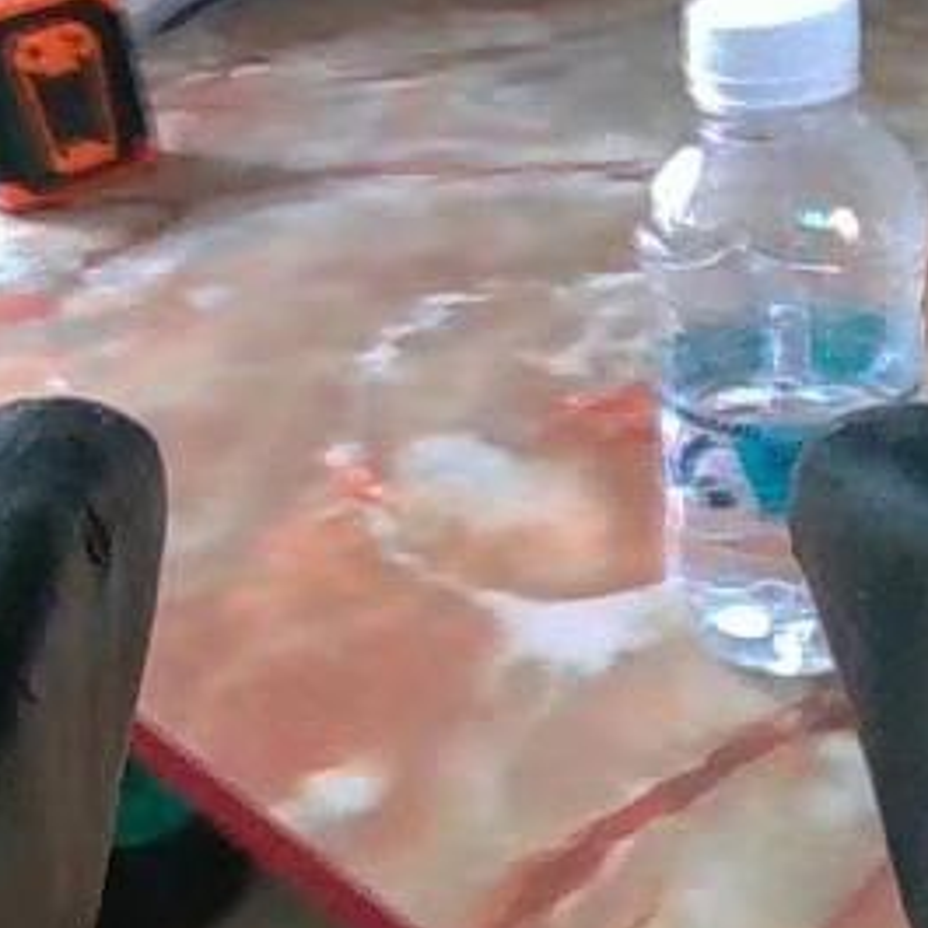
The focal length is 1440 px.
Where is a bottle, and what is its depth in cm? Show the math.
Pixel: (786, 299)
Edge pixels: (656, 327), (922, 327)
Span in the image = 922 − 656 = 266 px
Physical span ≈ 4.8 cm
Distance from the camera = focal length × physical span ÷ span in the image = 1440 × 4.8 ÷ 266 = 26.0 cm
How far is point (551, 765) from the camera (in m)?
0.280
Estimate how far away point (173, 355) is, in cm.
47.8
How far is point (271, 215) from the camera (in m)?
0.585
